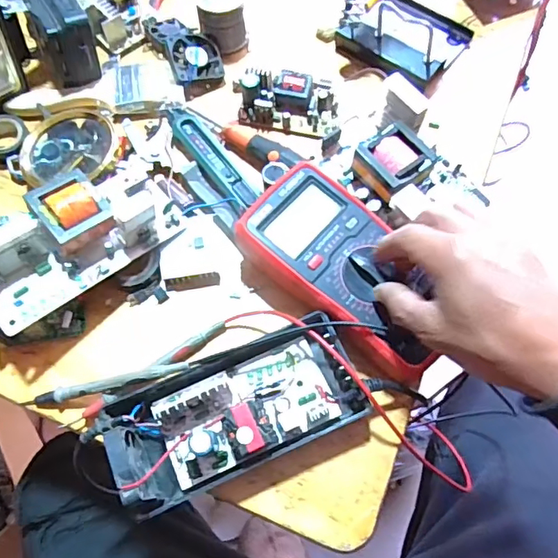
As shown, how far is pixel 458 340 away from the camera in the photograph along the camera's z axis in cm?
29.9

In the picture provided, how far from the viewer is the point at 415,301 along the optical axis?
0.33 m

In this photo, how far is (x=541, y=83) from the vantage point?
127.1cm

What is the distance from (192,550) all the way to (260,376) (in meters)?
0.19

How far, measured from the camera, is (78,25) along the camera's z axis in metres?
0.46

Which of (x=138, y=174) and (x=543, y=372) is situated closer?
(x=543, y=372)

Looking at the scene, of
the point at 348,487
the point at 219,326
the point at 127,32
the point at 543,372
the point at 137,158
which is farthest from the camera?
the point at 127,32

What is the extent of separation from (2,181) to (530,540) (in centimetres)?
60.2

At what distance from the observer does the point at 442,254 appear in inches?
11.96

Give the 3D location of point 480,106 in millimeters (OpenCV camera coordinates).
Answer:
(199, -171, 502)

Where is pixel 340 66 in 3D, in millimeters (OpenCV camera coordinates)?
(64, -218, 524)

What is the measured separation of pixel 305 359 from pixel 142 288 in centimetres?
14.9

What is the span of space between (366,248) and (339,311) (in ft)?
0.18

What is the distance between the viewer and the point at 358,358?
0.40 m

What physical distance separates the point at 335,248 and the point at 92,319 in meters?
0.21

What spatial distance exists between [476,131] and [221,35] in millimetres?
274

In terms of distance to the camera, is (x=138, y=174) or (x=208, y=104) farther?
(x=208, y=104)

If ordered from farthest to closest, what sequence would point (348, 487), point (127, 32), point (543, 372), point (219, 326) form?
1. point (127, 32)
2. point (219, 326)
3. point (348, 487)
4. point (543, 372)

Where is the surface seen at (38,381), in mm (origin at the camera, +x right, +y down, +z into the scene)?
(-193, 83, 408)

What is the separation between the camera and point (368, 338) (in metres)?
0.38

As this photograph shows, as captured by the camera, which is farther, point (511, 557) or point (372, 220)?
point (511, 557)

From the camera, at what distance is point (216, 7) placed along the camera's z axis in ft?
1.64

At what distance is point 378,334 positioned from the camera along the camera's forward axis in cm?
37.7
